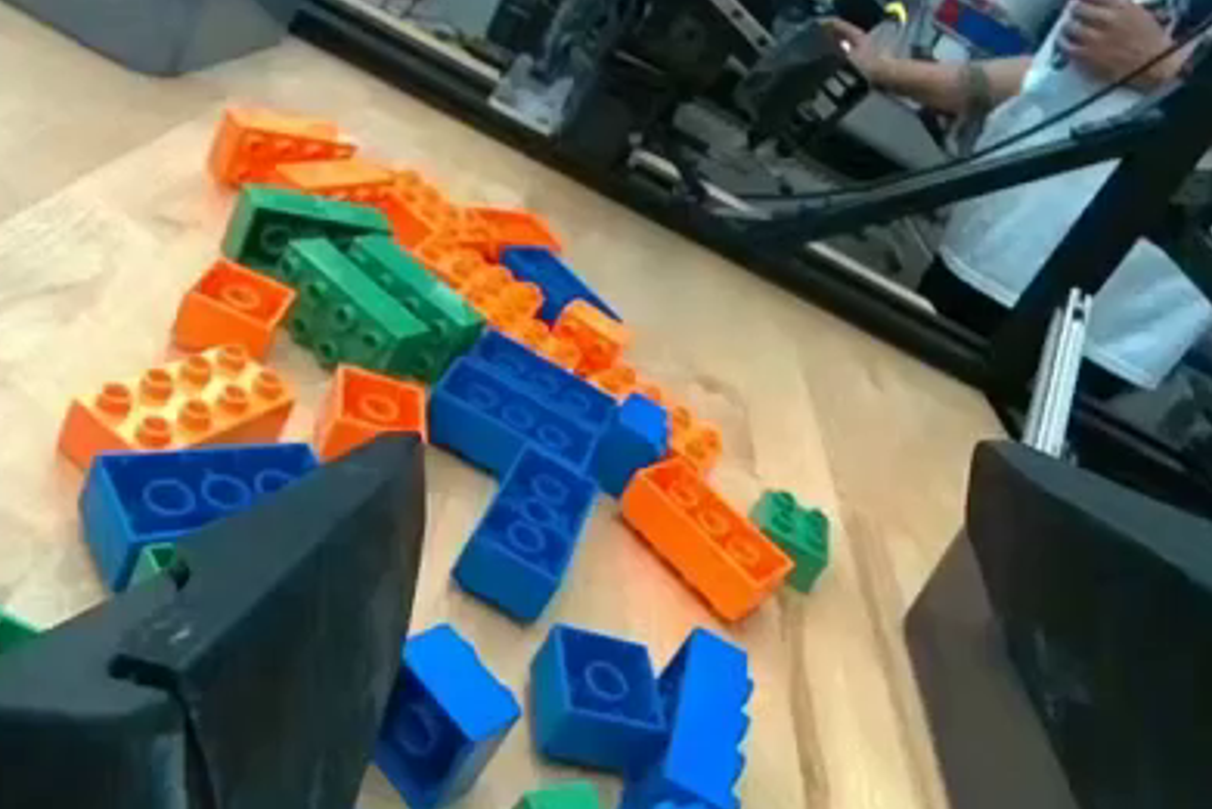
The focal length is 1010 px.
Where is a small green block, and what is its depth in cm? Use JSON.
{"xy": [795, 525], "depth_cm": 43.3}
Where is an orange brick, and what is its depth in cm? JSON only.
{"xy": [209, 398], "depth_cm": 31.8}
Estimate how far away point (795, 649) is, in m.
0.392
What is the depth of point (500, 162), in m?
0.698
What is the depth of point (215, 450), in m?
0.294
